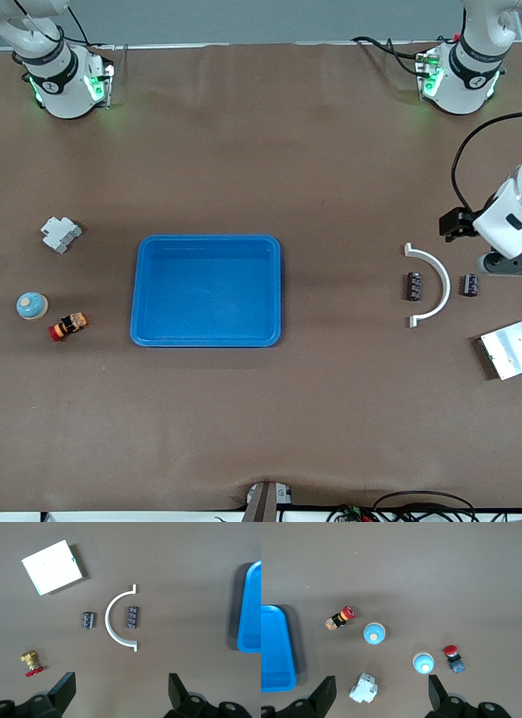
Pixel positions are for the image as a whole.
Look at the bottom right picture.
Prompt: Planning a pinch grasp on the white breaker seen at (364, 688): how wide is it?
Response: ~6.8 centimetres

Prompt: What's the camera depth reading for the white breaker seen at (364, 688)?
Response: ~47.5 centimetres

